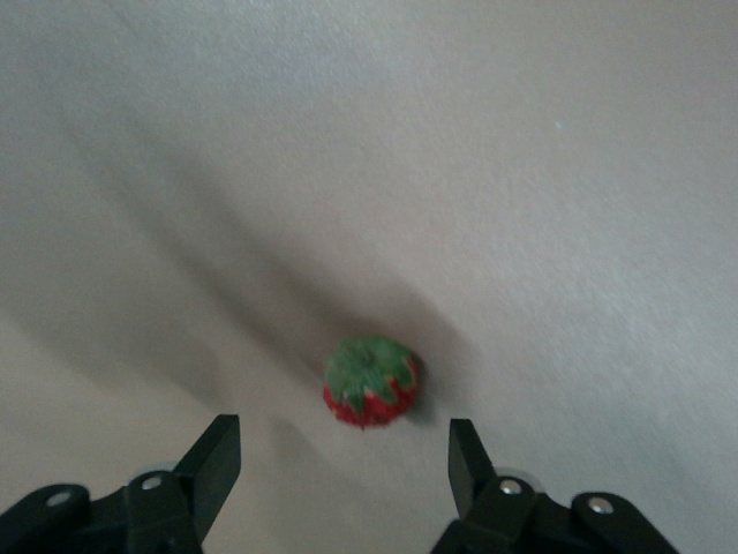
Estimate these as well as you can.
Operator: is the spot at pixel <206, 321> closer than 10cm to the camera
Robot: nope
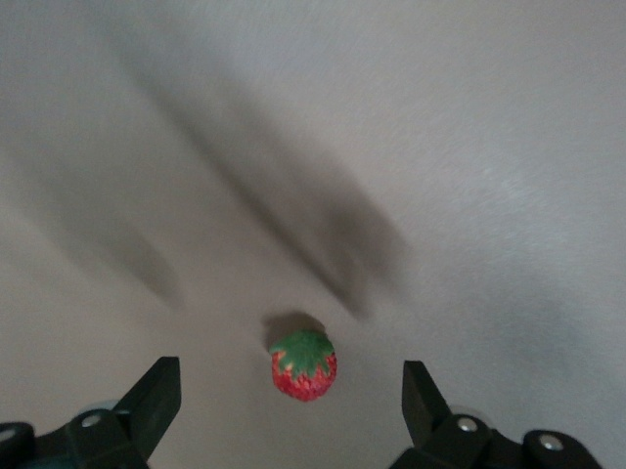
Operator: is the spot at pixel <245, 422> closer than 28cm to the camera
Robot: yep
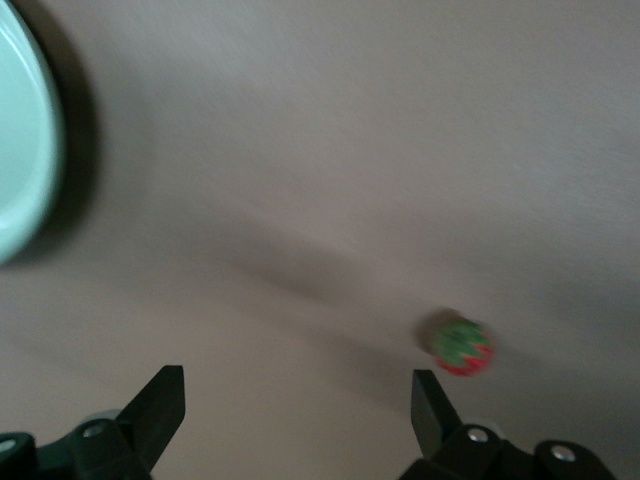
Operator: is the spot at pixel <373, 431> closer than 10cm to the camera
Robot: nope
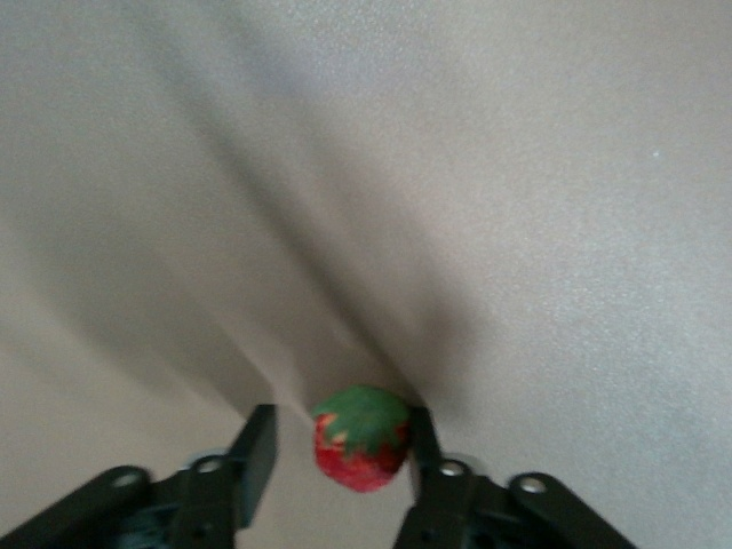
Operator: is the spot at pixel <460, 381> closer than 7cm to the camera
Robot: nope
